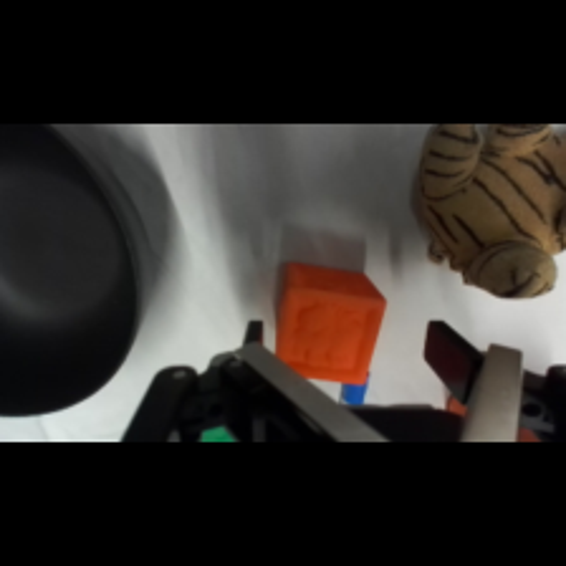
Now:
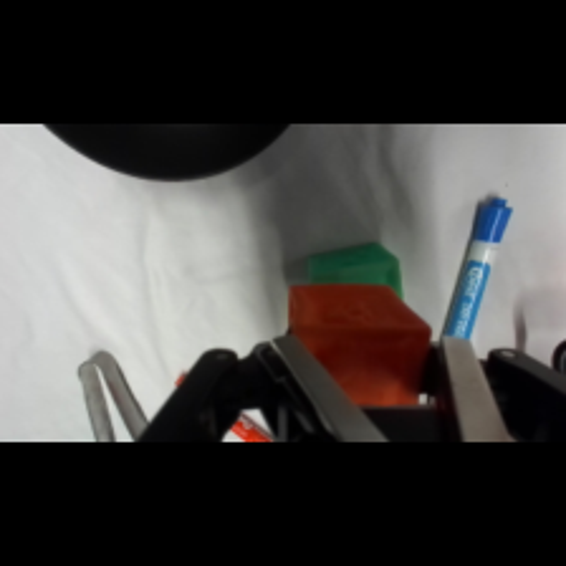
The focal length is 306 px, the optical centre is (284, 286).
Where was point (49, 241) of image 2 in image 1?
out of view
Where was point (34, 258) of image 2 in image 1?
out of view
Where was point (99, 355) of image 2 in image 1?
out of view
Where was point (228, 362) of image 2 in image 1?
on the gripper
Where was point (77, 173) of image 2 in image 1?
out of view
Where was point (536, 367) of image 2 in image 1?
on the gripper
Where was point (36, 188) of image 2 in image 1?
out of view
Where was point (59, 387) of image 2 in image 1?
out of view
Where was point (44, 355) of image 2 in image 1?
out of view
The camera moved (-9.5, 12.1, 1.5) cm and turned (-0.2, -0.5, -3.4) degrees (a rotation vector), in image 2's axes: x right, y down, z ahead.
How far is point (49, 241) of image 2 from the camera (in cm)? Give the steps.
Match in image 1: out of view, so can't triangulate
Depth by eye ≈ 24.1 cm
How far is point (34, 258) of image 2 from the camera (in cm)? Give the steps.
Match in image 1: out of view, so can't triangulate
Depth by eye ≈ 24.6 cm
